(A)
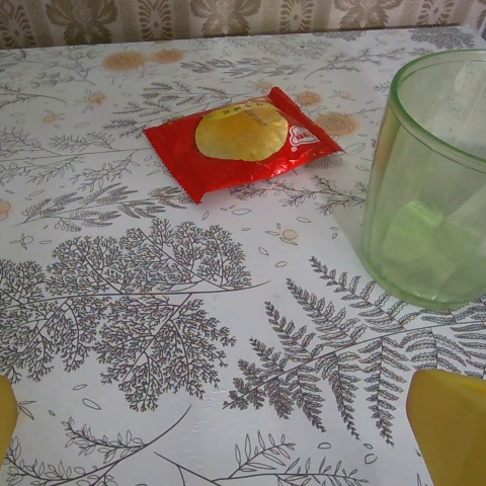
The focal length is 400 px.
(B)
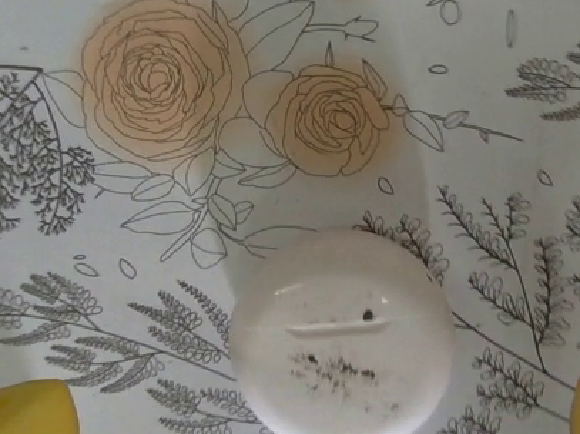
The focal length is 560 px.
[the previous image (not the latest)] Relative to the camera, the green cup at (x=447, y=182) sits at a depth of 132 mm.
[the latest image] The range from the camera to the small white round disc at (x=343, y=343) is 114 mm.
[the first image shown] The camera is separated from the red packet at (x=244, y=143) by 245 mm.
